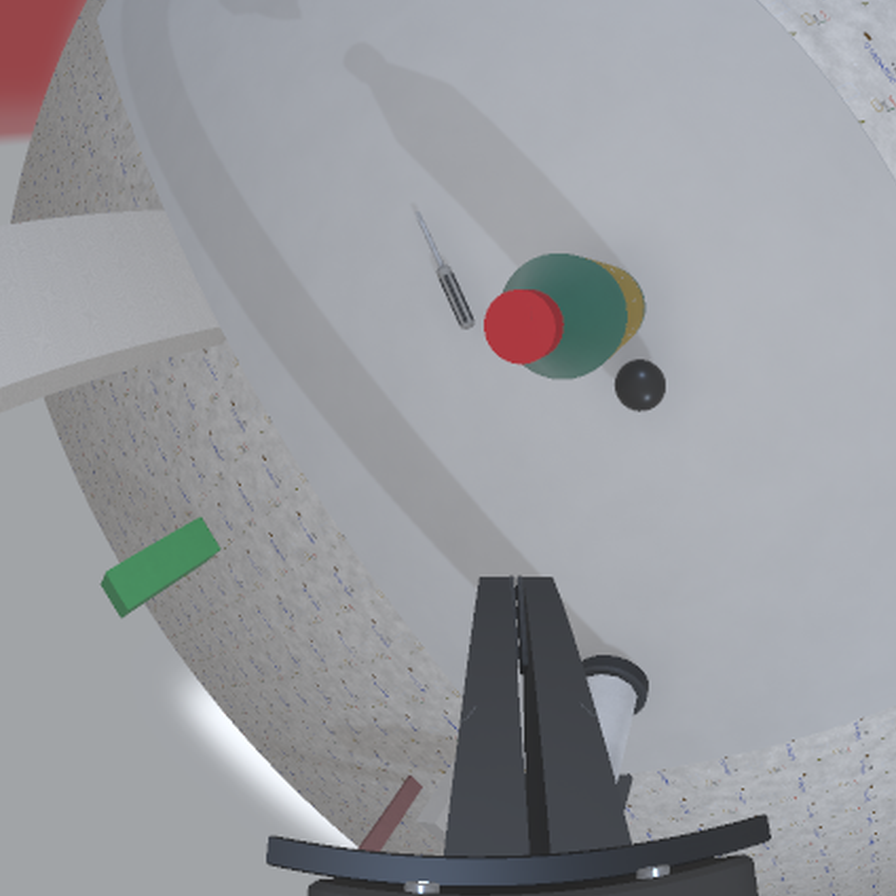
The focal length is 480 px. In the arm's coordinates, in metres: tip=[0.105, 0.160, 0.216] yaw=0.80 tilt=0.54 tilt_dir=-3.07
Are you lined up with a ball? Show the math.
Ball: pixel (641, 385)
Spot straight below the gripper: (637, 377)
Gap right in the image ≈ 0.003 m
Gap up in the image ≈ -0.005 m
Image right, in the arm's axes = (cos(yaw), sin(yaw)) = (cos(0.80), sin(0.80)) = (0.697, 0.717)
Image up, in the arm's axes = (-sin(yaw), cos(yaw)) = (-0.717, 0.697)
Move = gap right × image right + gap up × image up = 0.003 × (0.697, 0.717) + (-0.005) × (-0.717, 0.697) = (0.006, -0.001) m
Goal = tip + move = (0.105, 0.160) + (0.006, -0.001) = (0.111, 0.159) m
Distance to move = √(0.006² + (-0.001)²) = 0.006 m
Lined up (within 0.02 m)? 0.006 < 0.02, so yes
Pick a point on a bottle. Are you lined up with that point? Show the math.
Bottle: pixel (582, 305)
Spot straight below the gripper: (637, 377)
Gap right in the image ≈ -0.017 m
Gap up in the image ≈ 0.055 m
Image right, in the arm's axes = (cos(yaw), sin(yaw)) = (cos(0.80), sin(0.80)) = (0.697, 0.717)
Image up, in the arm's axes = (-sin(yaw), cos(yaw)) = (-0.717, 0.697)
Move = gap right × image right + gap up × image up = -0.017 × (0.697, 0.717) + 0.055 × (-0.717, 0.697) = (-0.051, 0.026) m
Goal = tip + move = (0.105, 0.160) + (-0.051, 0.026) = (0.054, 0.186) m
Distance to move = √((-0.051)² + 0.026²) = 0.057 m
Lined up (within 0.02 m)? 0.057 ≥ 0.02, so no
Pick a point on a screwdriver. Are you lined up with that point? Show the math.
Screwdriver: pixel (449, 282)
Spot straight below the gripper: (637, 377)
Gap right in the image ≈ -0.164 m
Gap up in the image ≈ 0.060 m
Image right, in the arm's axes = (cos(yaw), sin(yaw)) = (cos(0.80), sin(0.80)) = (0.697, 0.717)
Image up, in the arm's axes = (-sin(yaw), cos(yaw)) = (-0.717, 0.697)
Move = gap right × image right + gap up × image up = -0.164 × (0.697, 0.717) + 0.060 × (-0.717, 0.697) = (-0.157, -0.076) m
Goal = tip + move = (0.105, 0.160) + (-0.157, -0.076) = (-0.052, 0.084) m
Distance to move = √((-0.157)² + (-0.076)²) = 0.174 m
Lined up (within 0.02 m)? 0.174 ≥ 0.02, so no
